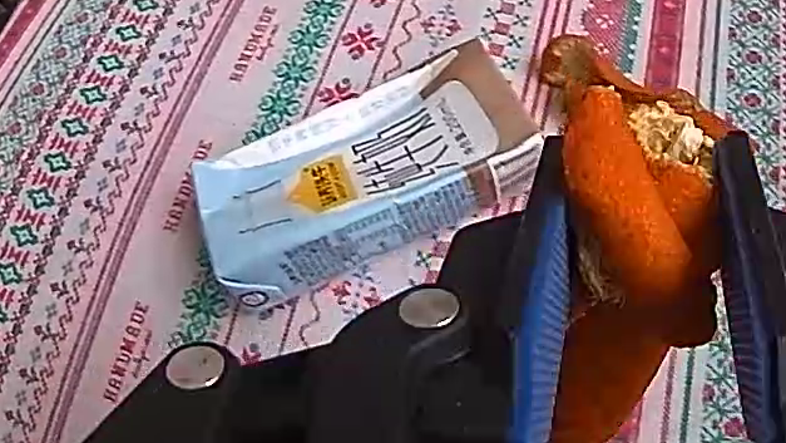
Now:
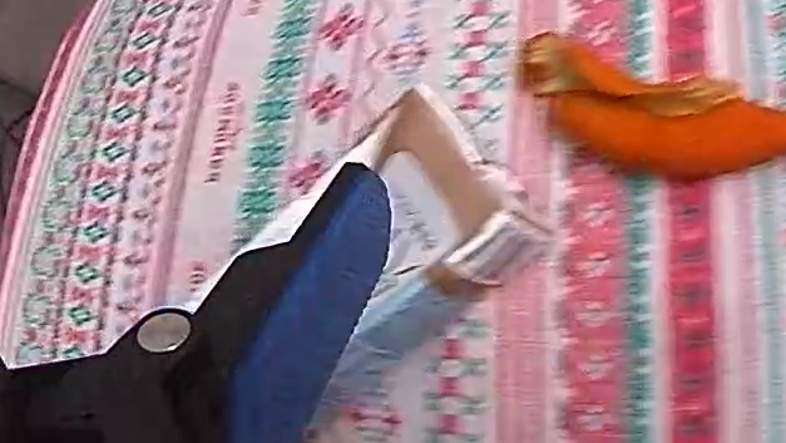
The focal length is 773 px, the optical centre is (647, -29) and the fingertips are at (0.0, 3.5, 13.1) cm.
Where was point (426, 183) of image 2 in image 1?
[475, 107]
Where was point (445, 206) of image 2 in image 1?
[489, 125]
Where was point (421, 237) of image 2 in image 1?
[462, 144]
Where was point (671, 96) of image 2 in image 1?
[654, 98]
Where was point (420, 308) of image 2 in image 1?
[451, 194]
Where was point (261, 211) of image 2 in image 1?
[282, 113]
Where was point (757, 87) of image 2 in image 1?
[710, 113]
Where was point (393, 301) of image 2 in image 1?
[430, 185]
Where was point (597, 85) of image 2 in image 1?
[605, 79]
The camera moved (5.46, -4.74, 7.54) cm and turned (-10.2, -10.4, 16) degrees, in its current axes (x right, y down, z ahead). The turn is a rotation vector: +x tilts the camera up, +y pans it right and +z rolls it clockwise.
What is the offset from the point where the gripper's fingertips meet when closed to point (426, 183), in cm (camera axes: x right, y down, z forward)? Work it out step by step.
In image 1: (475, 107)
Lens distortion: noticeable, but triangulation still works here
With the camera's turn undone = (475, 107) rotated by (10.2, 10.4, -16) degrees = (642, -11)
Parallax in x = 642 - 426 = 216 px
Pixels from centre = 642 - 647 = -5 px
Depth = (focal length * move right - pixels from centre * move ahead) / parallax = (773 * 5.46 - (-5) * 7.54) / 216 = (4220.58 - (-37.7)) / 216 = 4258.28 / 216 = 19.7 cm
Right of the camera: about -5.9 cm
Down from the camera: about 5.7 cm
Offset = (right, down, depth) - fingertips = (-5.9, 5.7, 19.7) - (0.0, 3.5, 13.1) = (-5.9, 2.2, 6.6) cm
If I closed now, would that point be between the fingertips? no
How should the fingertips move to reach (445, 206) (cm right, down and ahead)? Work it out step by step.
In image 1: (489, 125)
Lens distortion: noticeable, but triangulation still works here
With the camera's turn undone = (489, 125) rotated by (10.2, 10.4, -16) degrees = (660, 2)
Parallax in x = 660 - 445 = 215 px
Pixels from centre = 660 - 647 = 13 px
Depth = (focal length * move right - pixels from centre * move ahead) / parallax = (773 * 5.46 - 13 * 7.54) / 215 = (4220.58 - 98.02) / 215 = 4122.56 / 215 = 19.2 cm
Right of the camera: about -5.3 cm
Down from the camera: about 6.2 cm
Offset = (right, down, depth) - fingertips = (-5.3, 6.2, 19.2) - (0.0, 3.5, 13.1) = (-5.3, 2.7, 6.1) cm
If I closed now, would that point be between the fingertips? no
